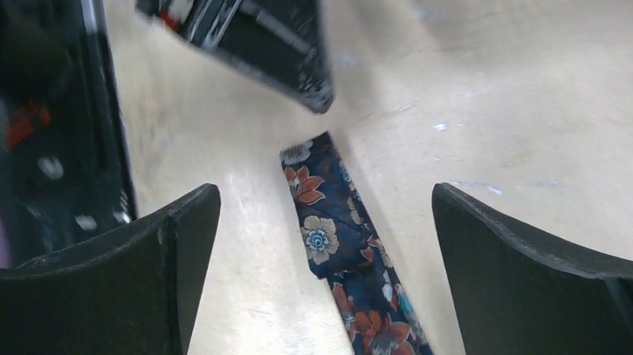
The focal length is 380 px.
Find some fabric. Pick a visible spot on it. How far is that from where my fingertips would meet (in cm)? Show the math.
Where the fingertips would meet: pixel (325, 190), depth ≈ 15.0 cm
Fabric: pixel (346, 254), depth ≈ 22.5 cm
Forward = object depth - fingertip depth = 22.5 - 15.0 = 7.5 cm
Right of the fingertips ≈ 1.2 cm
Down from the fingertips ≈ 4.6 cm
Total distance = √(forward² + right² + down²) = √(7.5² + 1.2² + 4.6²) = 8.9 cm
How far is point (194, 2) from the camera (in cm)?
13.8
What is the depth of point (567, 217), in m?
0.231
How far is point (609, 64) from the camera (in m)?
0.248
